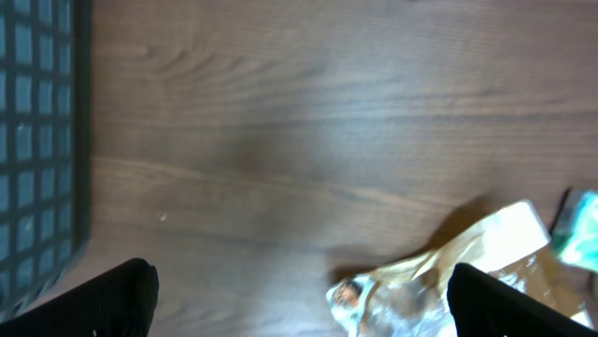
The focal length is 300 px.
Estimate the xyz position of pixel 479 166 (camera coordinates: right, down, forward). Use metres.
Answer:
(0.194, -0.003, 0.326)

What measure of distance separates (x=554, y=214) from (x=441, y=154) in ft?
0.473

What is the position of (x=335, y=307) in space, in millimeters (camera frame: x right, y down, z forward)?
(38, 147, 322)

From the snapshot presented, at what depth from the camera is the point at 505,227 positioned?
0.907 ft

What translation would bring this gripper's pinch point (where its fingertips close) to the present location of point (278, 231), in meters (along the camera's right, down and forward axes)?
(-0.023, 0.036, 0.243)

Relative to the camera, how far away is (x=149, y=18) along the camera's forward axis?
1.025ft

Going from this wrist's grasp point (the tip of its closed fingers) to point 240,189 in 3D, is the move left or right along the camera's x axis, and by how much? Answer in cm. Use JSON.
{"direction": "left", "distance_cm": 6.4}

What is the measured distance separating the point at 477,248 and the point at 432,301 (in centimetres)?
6.7

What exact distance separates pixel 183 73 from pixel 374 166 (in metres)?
0.225

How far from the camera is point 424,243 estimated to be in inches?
13.28

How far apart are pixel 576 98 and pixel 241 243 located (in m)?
0.390

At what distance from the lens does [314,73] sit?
31.7 centimetres

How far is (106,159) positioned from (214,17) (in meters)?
0.193

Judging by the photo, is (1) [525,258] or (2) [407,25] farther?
(2) [407,25]

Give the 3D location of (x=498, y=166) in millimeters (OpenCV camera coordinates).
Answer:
(214, -3, 325)

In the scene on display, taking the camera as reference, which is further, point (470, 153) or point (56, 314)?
point (470, 153)

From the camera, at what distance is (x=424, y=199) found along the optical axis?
0.331m

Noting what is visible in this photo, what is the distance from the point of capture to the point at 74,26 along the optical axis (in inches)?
11.15

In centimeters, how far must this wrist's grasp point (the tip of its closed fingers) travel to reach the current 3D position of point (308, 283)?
26.8

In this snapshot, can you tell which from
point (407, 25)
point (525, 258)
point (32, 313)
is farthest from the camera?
point (407, 25)

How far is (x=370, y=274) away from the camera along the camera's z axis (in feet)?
1.060

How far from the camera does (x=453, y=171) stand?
1.073 ft

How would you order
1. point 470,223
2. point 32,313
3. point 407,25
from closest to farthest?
point 32,313 < point 407,25 < point 470,223

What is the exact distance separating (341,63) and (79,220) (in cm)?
31.9

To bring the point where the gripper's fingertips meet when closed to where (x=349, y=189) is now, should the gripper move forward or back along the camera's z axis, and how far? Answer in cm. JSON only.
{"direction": "forward", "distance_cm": 23.6}

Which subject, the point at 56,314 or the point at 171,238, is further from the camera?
the point at 171,238

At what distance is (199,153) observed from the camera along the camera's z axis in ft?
1.077
